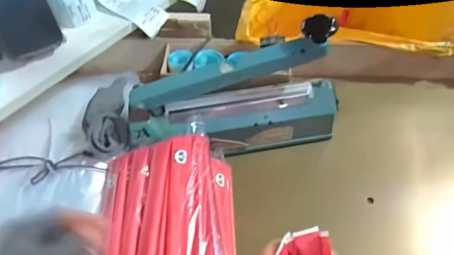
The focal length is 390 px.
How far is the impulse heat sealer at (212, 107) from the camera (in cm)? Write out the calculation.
Edges: (128, 127), (333, 93)
Real size ~ 28.6 cm
Apparent size = sqrt((333 - 128)**2 + (127 - 93)**2) = 208 px
Distance = focal length * real size / apparent size = 390 * 28.6 / 208 = 53.6 cm
